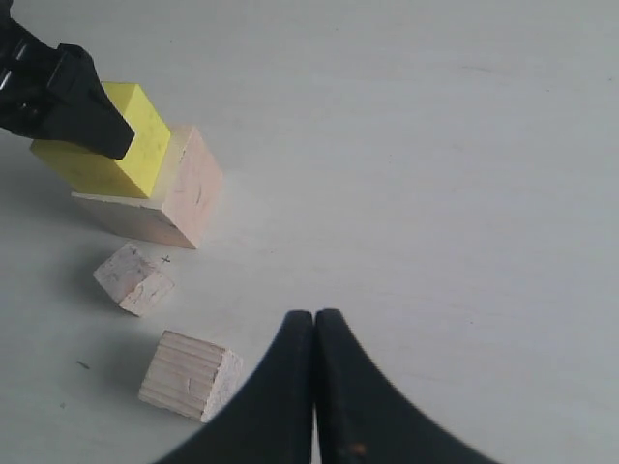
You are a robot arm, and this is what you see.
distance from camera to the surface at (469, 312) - 37.2 centimeters
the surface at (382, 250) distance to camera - 40.4 centimeters
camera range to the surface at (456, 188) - 42.0 centimeters
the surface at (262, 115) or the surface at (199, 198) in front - The surface at (199, 198)
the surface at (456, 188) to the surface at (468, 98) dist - 10.0 centimeters
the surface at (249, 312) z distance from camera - 39.7 centimeters
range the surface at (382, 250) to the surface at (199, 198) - 16.4 centimeters
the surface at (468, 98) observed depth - 46.1 centimeters
